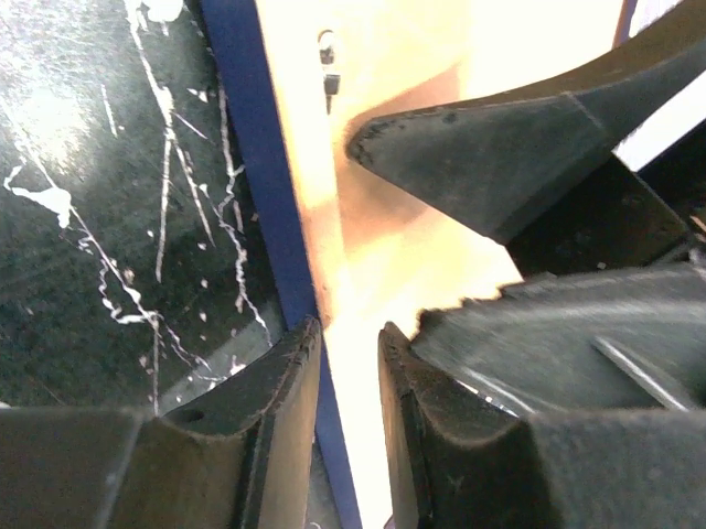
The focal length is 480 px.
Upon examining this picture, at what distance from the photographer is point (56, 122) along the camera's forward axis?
8.8 cm

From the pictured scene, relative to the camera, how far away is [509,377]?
0.10 metres

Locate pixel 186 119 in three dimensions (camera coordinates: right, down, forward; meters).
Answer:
(-0.038, -0.033, 0.109)

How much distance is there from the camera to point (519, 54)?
214 mm

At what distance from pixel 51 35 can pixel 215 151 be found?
0.137ft

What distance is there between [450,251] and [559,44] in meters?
0.13

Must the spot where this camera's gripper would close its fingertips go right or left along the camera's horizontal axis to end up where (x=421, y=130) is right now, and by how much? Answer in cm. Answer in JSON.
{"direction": "right", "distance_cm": 2.2}

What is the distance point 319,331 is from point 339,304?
0.076 feet

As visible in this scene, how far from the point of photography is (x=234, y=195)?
0.419ft

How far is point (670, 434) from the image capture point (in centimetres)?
3.3

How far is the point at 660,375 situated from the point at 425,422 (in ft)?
0.21

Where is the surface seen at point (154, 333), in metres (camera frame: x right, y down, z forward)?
(-0.051, 0.018, 0.123)

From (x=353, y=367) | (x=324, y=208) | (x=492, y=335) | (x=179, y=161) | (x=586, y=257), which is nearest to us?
(x=492, y=335)

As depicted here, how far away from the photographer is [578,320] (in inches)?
3.37

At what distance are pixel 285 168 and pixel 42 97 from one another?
5.2cm

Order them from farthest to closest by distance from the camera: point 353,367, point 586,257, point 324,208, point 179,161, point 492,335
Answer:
1. point 353,367
2. point 586,257
3. point 324,208
4. point 179,161
5. point 492,335

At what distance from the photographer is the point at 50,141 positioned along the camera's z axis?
8.8 centimetres

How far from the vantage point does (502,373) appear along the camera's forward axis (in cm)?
9.5

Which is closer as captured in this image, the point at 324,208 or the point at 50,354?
the point at 50,354

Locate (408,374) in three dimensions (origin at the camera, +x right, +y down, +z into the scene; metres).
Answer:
(0.011, 0.022, 0.095)

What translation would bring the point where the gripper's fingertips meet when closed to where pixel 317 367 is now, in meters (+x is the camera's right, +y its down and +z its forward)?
(-0.008, 0.009, -0.017)

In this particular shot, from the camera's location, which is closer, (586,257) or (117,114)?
(117,114)

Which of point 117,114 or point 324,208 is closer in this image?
point 117,114

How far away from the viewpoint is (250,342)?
0.16 m

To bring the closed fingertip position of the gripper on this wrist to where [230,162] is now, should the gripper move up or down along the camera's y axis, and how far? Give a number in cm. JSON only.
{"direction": "up", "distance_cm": 4.5}

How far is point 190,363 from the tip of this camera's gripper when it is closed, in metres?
0.05

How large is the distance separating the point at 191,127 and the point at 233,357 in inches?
2.90
